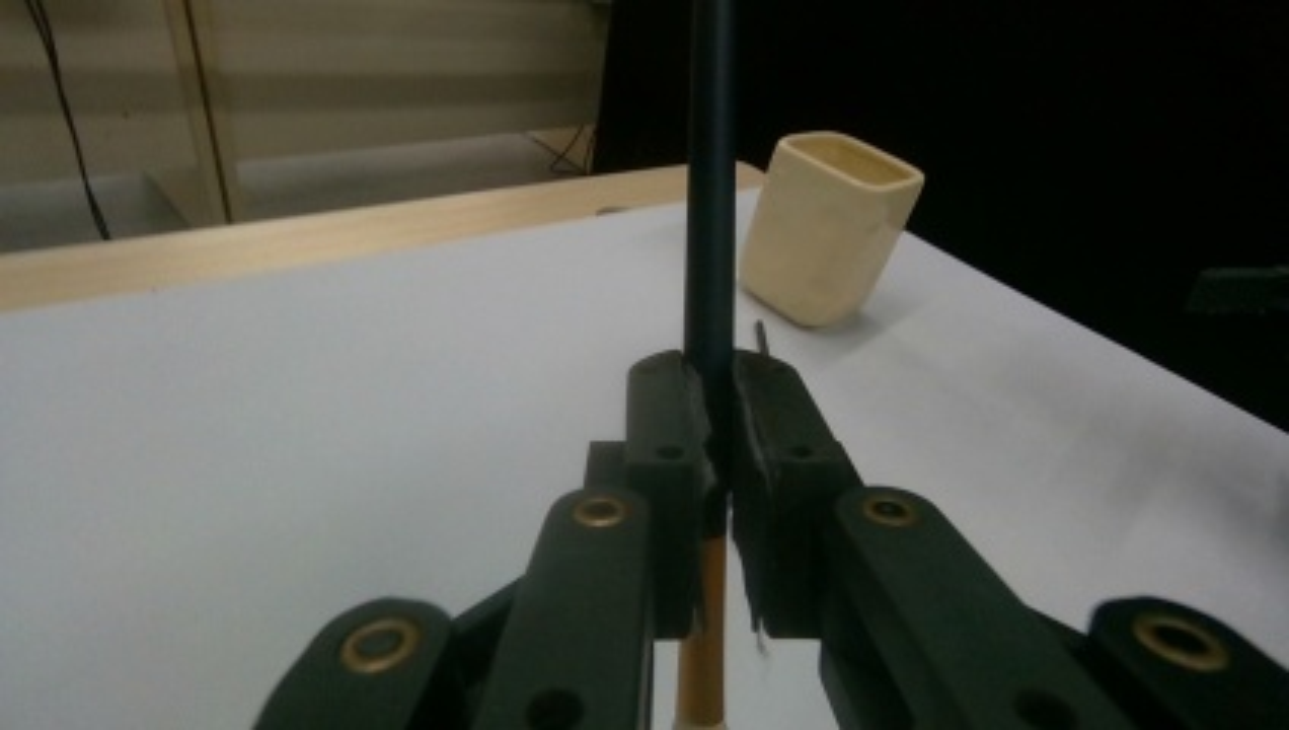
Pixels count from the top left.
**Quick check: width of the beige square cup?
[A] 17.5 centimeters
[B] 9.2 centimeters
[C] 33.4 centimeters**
[B]

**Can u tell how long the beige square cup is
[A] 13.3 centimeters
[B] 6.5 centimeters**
[A]

